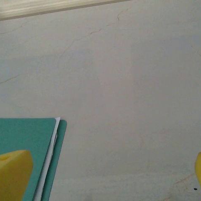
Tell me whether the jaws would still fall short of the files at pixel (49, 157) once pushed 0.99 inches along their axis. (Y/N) Y
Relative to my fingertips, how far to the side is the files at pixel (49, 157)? 6.3 centimeters to the left, more or less.
